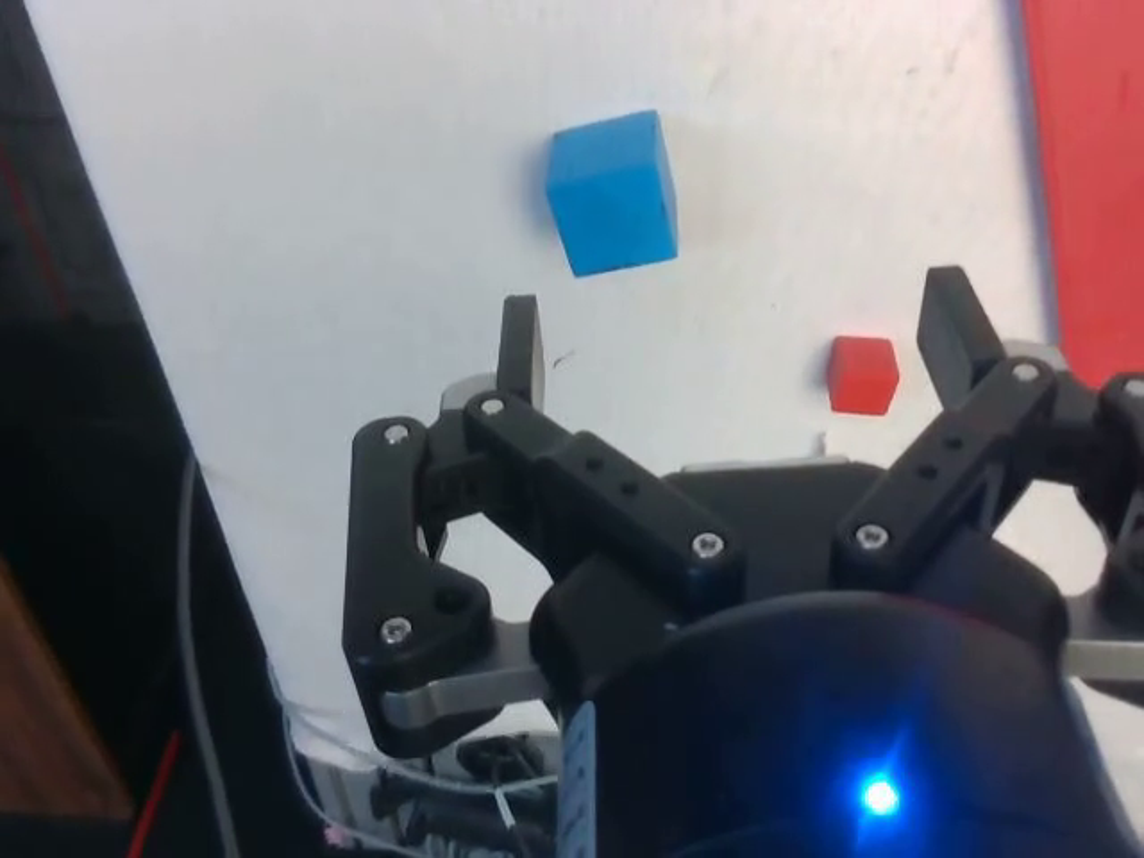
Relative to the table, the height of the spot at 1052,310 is 0.0 inches.
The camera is 18.5 inches above the table.
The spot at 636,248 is 2.0 inches above the table.
